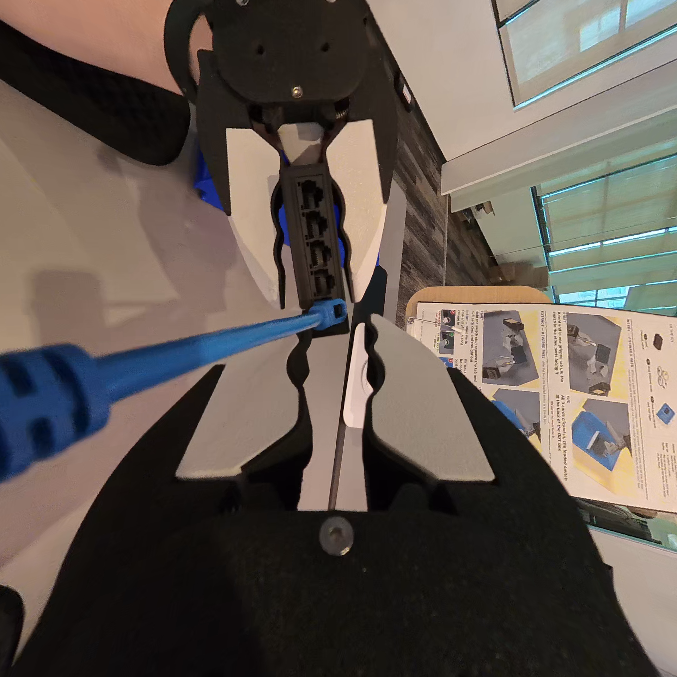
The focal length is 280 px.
closer one? the spot at pixel x=607, y=156 / the spot at pixel x=307, y=228
=> the spot at pixel x=307, y=228
Please identify which of the switch at pixel x=315, y=234 and the spot at pixel x=266, y=461 is nearest the camera.
=> the spot at pixel x=266, y=461
What's the 3D distance the plug at pixel x=326, y=313 to the switch at pixel x=315, y=234?
=> 47 mm
